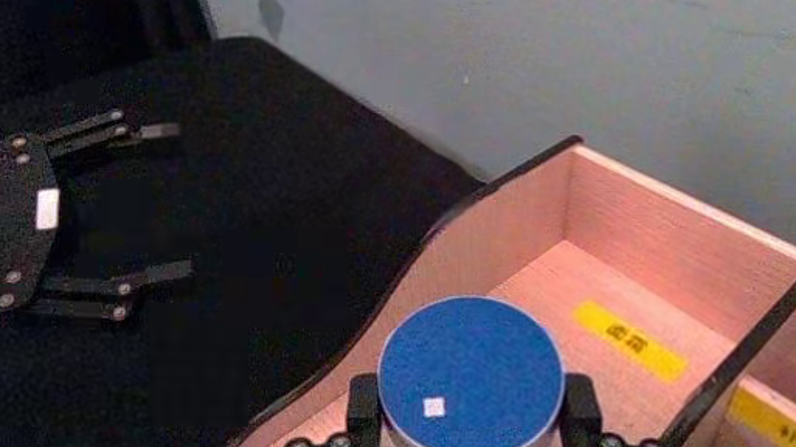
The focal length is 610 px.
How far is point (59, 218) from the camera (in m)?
0.259
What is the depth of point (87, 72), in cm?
83.6
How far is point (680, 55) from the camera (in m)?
0.310
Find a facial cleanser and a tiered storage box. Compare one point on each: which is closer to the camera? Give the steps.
Facial cleanser: pixel (470, 374), depth ~ 14.8 cm
Tiered storage box: pixel (649, 221), depth ~ 25.6 cm
Depths: 14.8 < 25.6
Closer to the camera: facial cleanser
